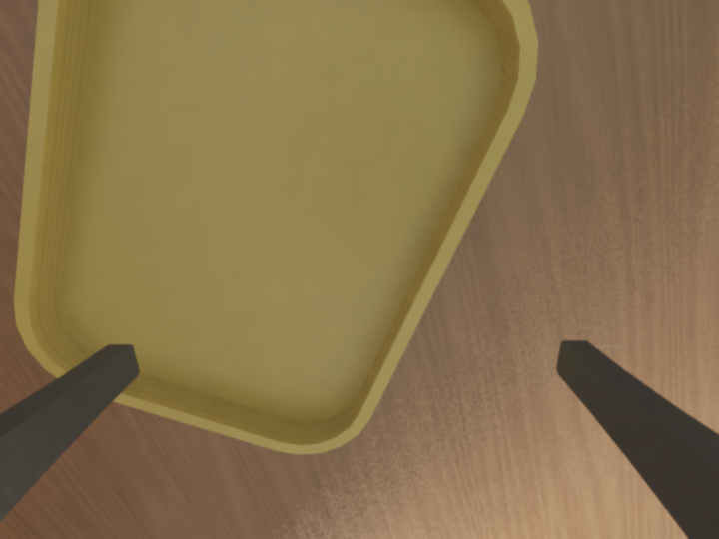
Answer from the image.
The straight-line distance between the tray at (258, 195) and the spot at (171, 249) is 6.4 cm.
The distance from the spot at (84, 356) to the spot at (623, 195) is 34.8 cm.
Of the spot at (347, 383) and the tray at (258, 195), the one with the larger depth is the spot at (347, 383).
